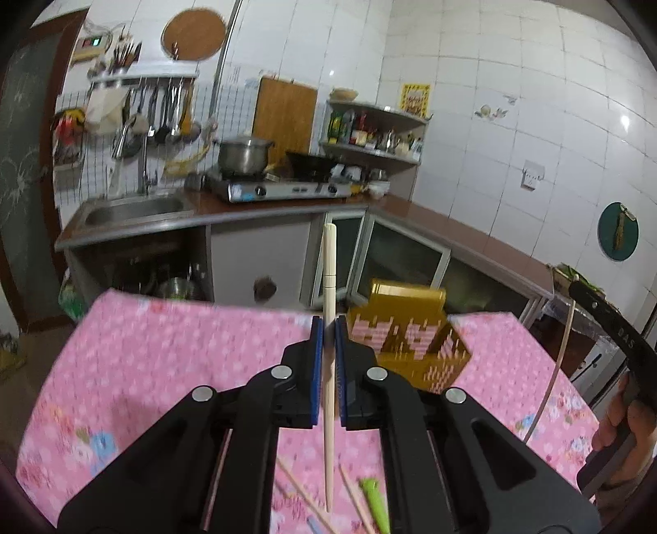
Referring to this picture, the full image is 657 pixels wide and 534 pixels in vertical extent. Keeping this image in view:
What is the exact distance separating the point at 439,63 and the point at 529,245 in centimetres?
145.3

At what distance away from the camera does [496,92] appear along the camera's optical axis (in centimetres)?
111.3

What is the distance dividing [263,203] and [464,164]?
1328 millimetres

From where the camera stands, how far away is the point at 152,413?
21.9cm

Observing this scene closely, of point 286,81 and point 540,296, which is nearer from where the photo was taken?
point 540,296

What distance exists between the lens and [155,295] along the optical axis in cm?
101.3

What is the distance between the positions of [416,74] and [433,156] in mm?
708

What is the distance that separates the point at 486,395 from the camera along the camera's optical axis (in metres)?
0.34

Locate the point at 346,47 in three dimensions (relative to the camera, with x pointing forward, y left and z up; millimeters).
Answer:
(1400, -135, 1608)

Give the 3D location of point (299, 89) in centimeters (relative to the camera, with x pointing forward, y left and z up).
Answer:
(136.4, 18.6, 111.4)

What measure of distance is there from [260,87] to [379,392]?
5.330ft

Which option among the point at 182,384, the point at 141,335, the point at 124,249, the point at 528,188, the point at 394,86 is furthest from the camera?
the point at 394,86

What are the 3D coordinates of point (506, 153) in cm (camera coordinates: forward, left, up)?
(120.8, -113.3, 68.9)

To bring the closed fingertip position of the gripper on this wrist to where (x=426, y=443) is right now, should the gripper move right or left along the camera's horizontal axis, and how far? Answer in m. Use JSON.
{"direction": "right", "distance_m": 0.022}

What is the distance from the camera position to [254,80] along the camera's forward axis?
117.3cm

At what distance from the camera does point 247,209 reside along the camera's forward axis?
0.96 meters

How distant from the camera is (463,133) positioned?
4.570ft

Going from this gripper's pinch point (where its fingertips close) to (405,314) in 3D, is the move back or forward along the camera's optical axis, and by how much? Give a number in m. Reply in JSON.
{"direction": "forward", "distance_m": 0.179}

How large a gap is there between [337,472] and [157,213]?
3.240 feet

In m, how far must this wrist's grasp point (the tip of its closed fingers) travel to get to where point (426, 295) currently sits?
0.21

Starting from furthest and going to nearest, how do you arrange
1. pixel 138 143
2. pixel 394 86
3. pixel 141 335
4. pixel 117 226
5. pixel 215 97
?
pixel 394 86 → pixel 215 97 → pixel 138 143 → pixel 117 226 → pixel 141 335

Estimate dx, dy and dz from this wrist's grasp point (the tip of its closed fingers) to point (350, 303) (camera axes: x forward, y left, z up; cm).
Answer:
(156.4, -15.2, -24.6)

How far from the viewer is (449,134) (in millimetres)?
1471

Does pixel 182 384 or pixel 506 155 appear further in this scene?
pixel 506 155

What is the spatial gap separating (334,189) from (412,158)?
2.464ft

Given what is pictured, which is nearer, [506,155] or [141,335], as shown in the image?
[141,335]

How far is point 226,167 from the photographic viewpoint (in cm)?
103.1
